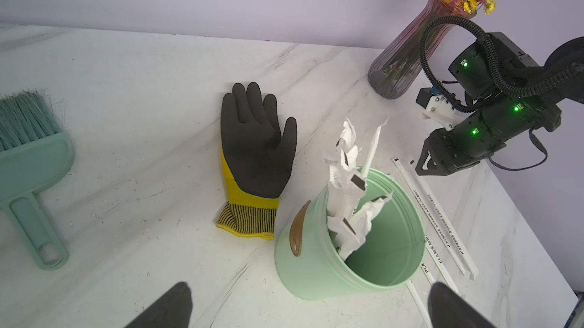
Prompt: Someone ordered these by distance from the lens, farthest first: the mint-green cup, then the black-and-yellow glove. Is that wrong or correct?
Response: wrong

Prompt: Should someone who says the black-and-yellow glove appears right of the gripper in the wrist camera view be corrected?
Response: yes

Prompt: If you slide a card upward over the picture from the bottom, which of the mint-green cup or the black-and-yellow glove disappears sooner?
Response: the mint-green cup

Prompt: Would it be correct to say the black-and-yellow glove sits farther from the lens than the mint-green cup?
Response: yes

